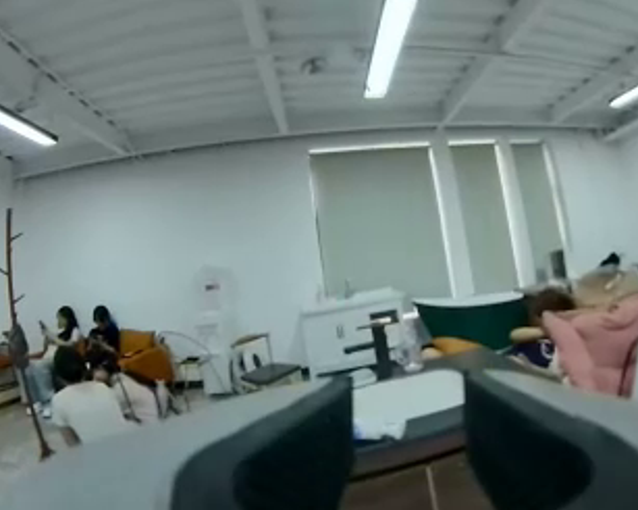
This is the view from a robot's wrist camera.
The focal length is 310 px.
**Question:** From the camera, how far is the spot at pixel (460,121)? I need it in meters.
**Answer:** The depth is 3.30 m.

**Question:** I'd like the distance from the camera to the spot at pixel (333,28). I need it in meters.
**Answer:** The spot at pixel (333,28) sits about 2.01 m away.

**Question:** Please give distance of the spot at pixel (497,271) from the spot at pixel (414,506). I need it in meters.
**Answer:** About 3.55 m, straight-line.

**Question:** If you measured from the camera, would the spot at pixel (414,506) or the spot at pixel (497,271) be closer?
**Answer:** The spot at pixel (414,506) is nearer.

